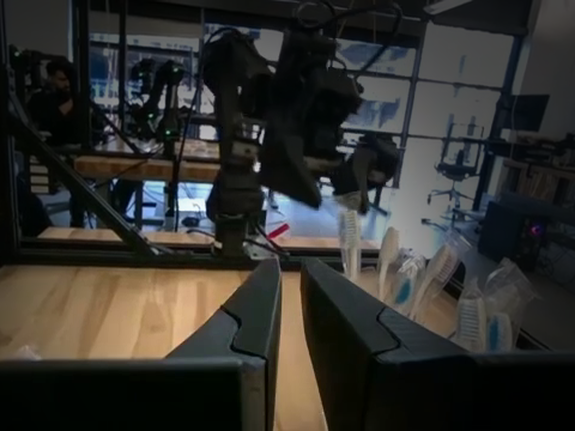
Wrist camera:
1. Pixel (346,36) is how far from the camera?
4.42 meters
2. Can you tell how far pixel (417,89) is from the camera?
4.59 meters
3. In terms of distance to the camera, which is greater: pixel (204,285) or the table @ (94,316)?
pixel (204,285)
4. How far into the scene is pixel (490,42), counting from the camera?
4.52 meters
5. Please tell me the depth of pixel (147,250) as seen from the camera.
0.63 meters
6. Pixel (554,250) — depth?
3.19 meters
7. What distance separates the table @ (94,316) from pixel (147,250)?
0.17 meters
